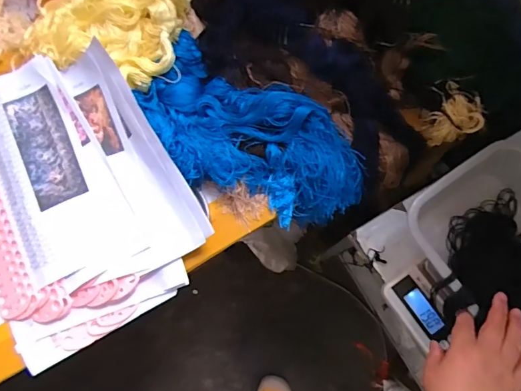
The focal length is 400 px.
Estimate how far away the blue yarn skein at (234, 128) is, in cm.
54.0
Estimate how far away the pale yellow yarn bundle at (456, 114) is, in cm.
55.8
